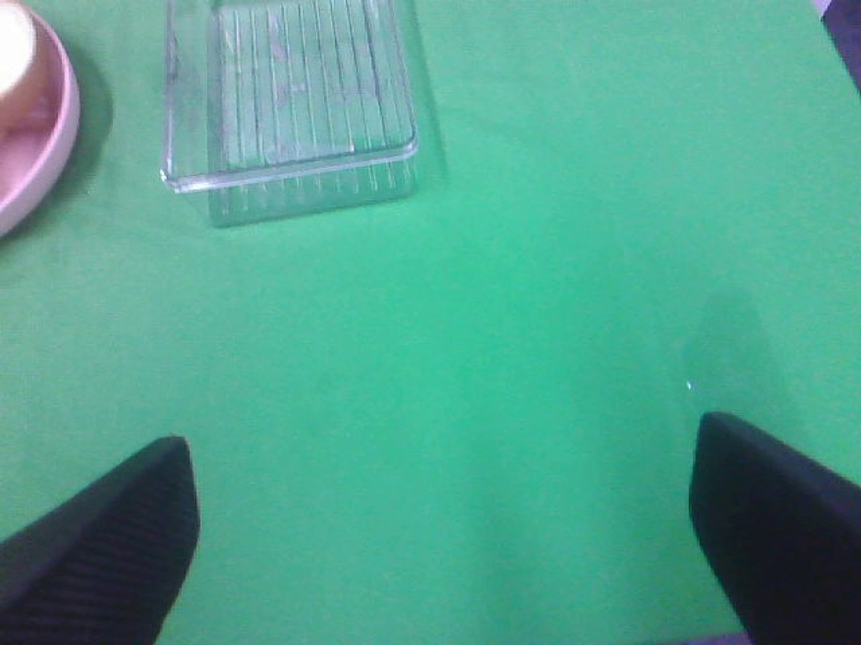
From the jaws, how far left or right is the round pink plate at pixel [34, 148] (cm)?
I'd say 23.2 cm left.
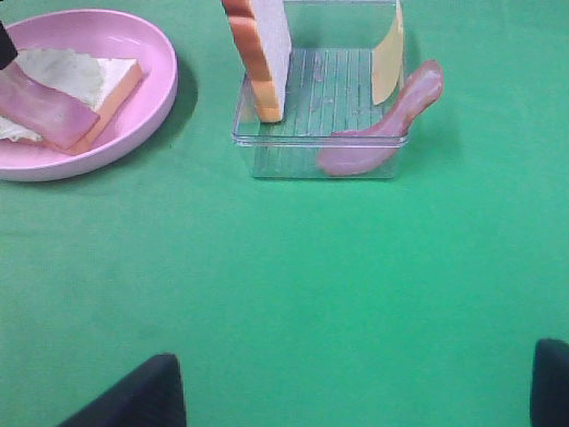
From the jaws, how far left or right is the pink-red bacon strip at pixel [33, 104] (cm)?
I'd say 24.2 cm left.
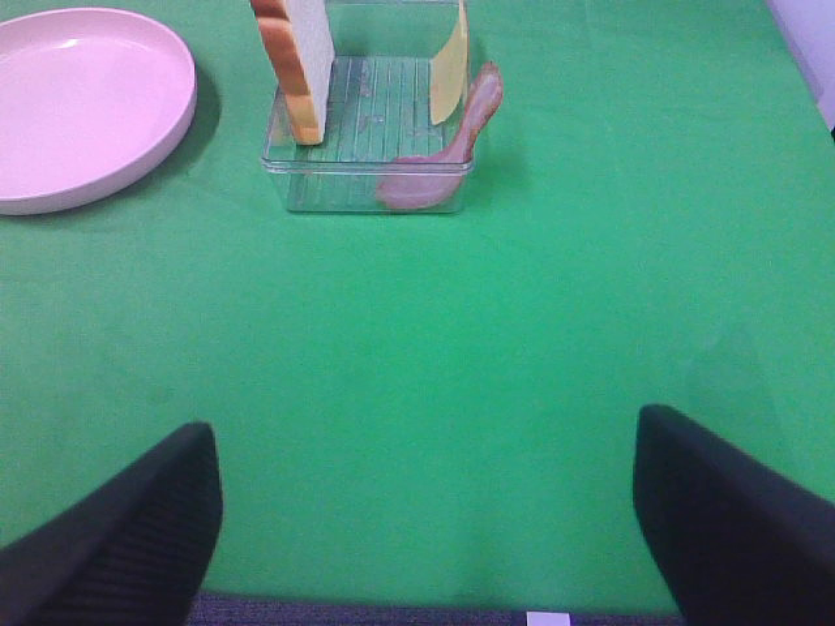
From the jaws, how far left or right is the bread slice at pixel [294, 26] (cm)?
I'd say 6.8 cm left.
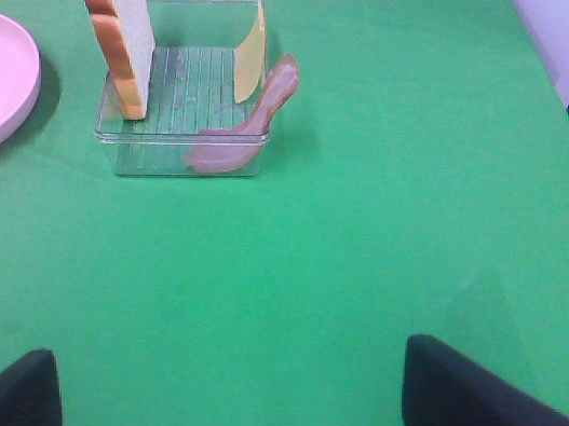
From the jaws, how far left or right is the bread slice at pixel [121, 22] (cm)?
I'd say 6.8 cm left.
